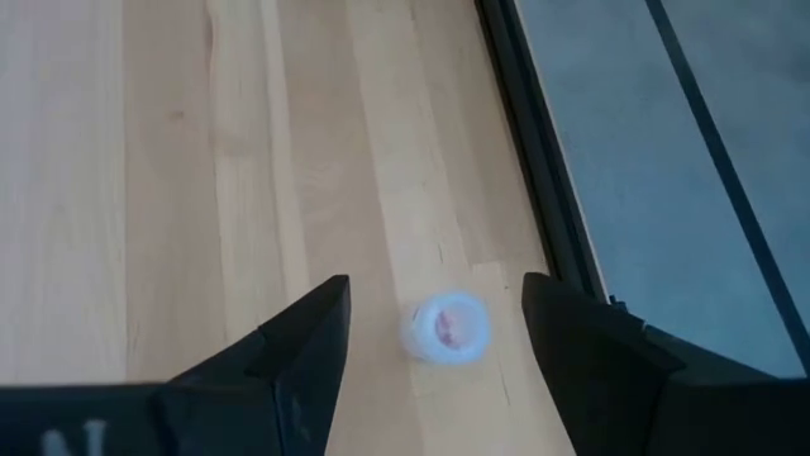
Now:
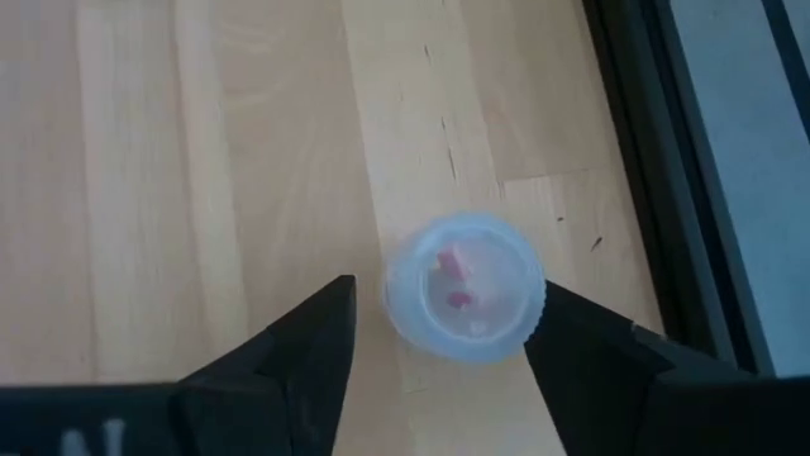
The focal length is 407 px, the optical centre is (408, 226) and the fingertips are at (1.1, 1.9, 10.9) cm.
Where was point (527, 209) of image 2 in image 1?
[486, 281]
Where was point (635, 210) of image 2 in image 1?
[551, 280]
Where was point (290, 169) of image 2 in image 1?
[344, 263]
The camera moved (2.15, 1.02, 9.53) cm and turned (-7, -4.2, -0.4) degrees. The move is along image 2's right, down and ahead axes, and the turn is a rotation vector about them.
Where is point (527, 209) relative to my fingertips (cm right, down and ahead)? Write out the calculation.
Same point in image 1: (486, 281)
Lens distortion: small
With the camera's turn undone = (486, 281) rotated by (7, 4.2, 0.4) degrees = (516, 232)
Shift in y = 232 - 209 = 23 px
Pixels from centre = 232 - 226 = 6 px
Depth = (focal length * move down - pixels from centre * move ahead) / shift = (407 * 1.02 - 6 * 9.53) / 23 = (415.14 - 57.18) / 23 = 357.96 / 23 = 15.6 cm
Right of the camera = (x - centre x) * depth / focal length = (527 - 408) * 15.6 / 407 = 4.6 cm
Down from the camera = (y - centre y) * depth / focal length = (209 - 226) * 15.6 / 407 = -0.7 cm
Offset = (right, down, depth) - fingertips = (4.6, -0.7, 15.6) - (1.1, 1.9, 10.9) = (3.5, -2.6, 4.7) cm
Between the fingers? no
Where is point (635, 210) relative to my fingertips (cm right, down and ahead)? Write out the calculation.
Same point in image 1: (551, 280)
Lens distortion: small
With the camera's turn undone = (551, 280) rotated by (7, 4.2, 0.4) degrees = (584, 232)
Shift in x = 584 - 635 = -51 px
Pixels from centre = 584 - 408 = 176 px
Depth = (focal length * move right - pixels from centre * move ahead) / shift = (407 * 2.15 - 176 * 9.53) / (-51) = (875.05 - 1677.28) / (-51) = -802.23 / (-51) = 15.7 cm
Right of the camera = (x - centre x) * depth / focal length = (635 - 408) * 15.7 / 407 = 8.8 cm
Down from the camera = (y - centre y) * depth / focal length = (210 - 226) * 15.7 / 407 = -0.6 cm
Offset = (right, down, depth) - fingertips = (8.8, -0.6, 15.7) - (1.1, 1.9, 10.9) = (7.7, -2.5, 4.8) cm
Between the fingers? no
